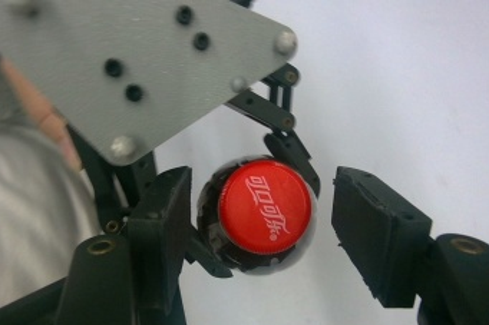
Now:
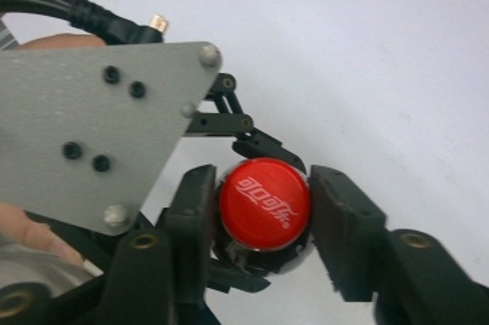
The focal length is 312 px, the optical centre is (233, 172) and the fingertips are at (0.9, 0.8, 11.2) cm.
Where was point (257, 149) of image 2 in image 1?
[285, 152]
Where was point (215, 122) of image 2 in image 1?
[260, 107]
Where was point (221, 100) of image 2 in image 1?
[276, 90]
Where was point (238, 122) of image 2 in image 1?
[281, 118]
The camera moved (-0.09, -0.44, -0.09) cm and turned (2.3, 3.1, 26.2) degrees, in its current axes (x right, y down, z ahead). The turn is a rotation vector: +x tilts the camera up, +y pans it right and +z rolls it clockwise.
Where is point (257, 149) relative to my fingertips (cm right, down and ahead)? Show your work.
In image 1: (285, 152)
Lens distortion: small
Without the rotation = (285, 152) rotated by (-2.3, -3.1, -26.2) degrees = (257, 147)
Parallax in y = 147 - 149 = -2 px, too small to triangulate
Estimated depth ~ 18.4 cm
Right of the camera = (x - centre x) * depth / focal length = (257 - 233) * 18.4 / 312 = 1.4 cm
Down from the camera = (y - centre y) * depth / focal length = (149 - 172) * 18.4 / 312 = -1.4 cm
Offset = (right, down, depth) - fingertips = (1.4, -1.4, 18.4) - (0.9, 0.8, 11.2) = (0.5, -2.2, 7.2) cm
Would closing now pinch that exact spot? no
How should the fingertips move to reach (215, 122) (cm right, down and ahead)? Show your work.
In image 1: (260, 107)
Lens distortion: small
Without the rotation = (260, 107) rotated by (-2.3, -3.1, -26.2) degrees = (215, 118)
Parallax in y = 118 - 122 = -4 px, too small to triangulate
Estimated depth ~ 17.3 cm
Right of the camera = (x - centre x) * depth / focal length = (215 - 233) * 17.3 / 312 = -1.0 cm
Down from the camera = (y - centre y) * depth / focal length = (122 - 172) * 17.3 / 312 = -2.8 cm
Offset = (right, down, depth) - fingertips = (-1.0, -2.8, 17.3) - (0.9, 0.8, 11.2) = (-1.9, -3.6, 6.1) cm
Would closing now pinch that exact spot? no
